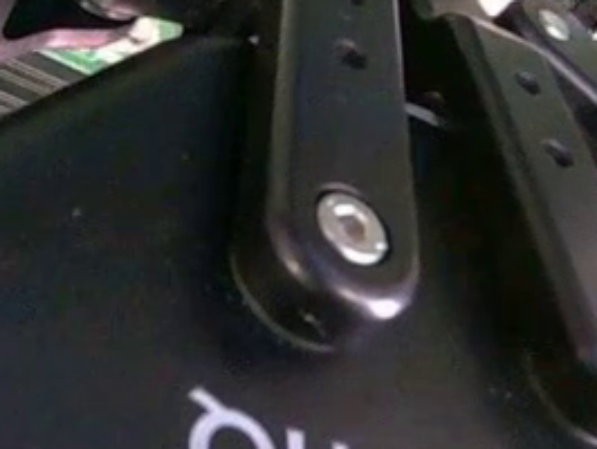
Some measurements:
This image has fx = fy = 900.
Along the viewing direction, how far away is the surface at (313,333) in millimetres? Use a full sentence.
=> The surface at (313,333) lies at roughly 63 millimeters from the camera.
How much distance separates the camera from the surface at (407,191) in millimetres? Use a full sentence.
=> The surface at (407,191) lies at roughly 72 millimeters from the camera.
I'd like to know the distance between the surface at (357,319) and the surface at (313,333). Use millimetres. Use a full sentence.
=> The segment joining the surface at (357,319) and the surface at (313,333) has a length of 3 millimeters.
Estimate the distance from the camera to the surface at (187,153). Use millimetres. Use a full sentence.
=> The depth of the surface at (187,153) is 70 millimeters.
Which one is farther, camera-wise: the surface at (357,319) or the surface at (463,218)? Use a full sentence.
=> Of the two, the surface at (357,319) and the surface at (463,218), the farther is the surface at (463,218).
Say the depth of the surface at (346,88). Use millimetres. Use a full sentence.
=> The surface at (346,88) has a depth from the camera of 77 millimeters.
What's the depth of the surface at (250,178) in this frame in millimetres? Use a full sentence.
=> The distance between the lens and the surface at (250,178) is 68 millimeters.
